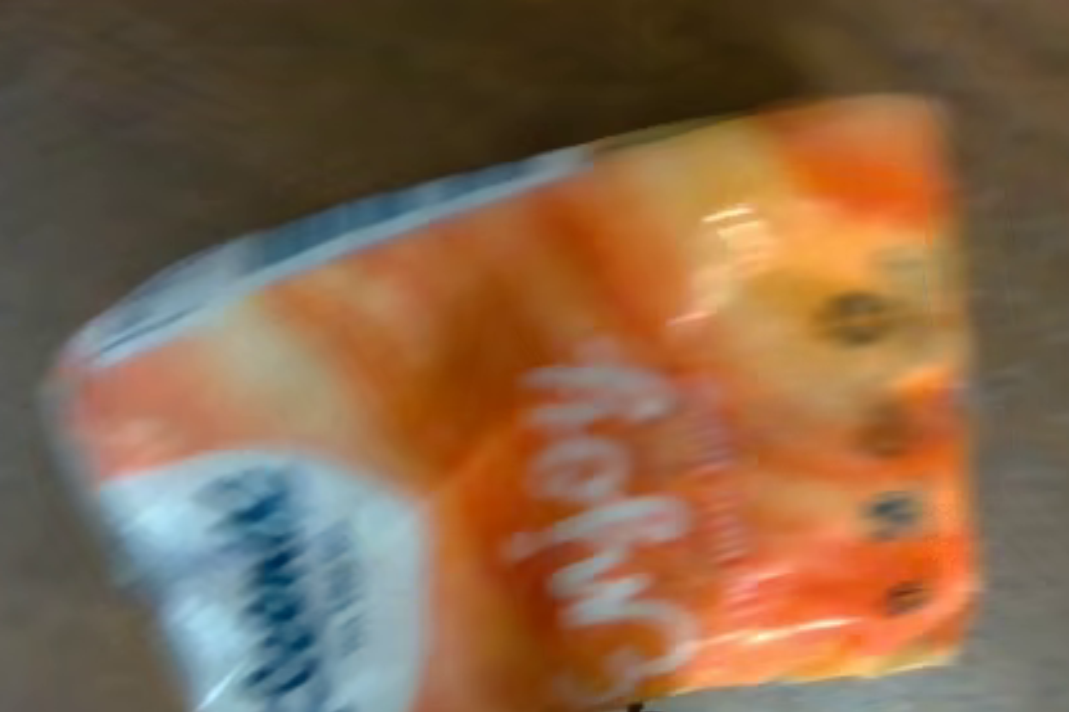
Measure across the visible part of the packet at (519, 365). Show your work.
True size ≈ 4.6 cm
Endpoints: (472, 175), (604, 707)
Size in pixels = √((604 − 472)² + (707 − 175)²) = 548 px
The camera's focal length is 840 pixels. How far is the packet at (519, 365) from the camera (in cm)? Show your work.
Depth = focal length × true size / size in pixels = 840 × 4.6 / 548 = 7.1 cm
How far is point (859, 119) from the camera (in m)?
0.07
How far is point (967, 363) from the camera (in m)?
0.10
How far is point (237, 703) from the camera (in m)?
0.07
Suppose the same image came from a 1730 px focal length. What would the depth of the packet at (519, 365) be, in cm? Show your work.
Depth = focal length × true size / size in pixels = 1730 × 4.6 / 548 = 14.5 cm
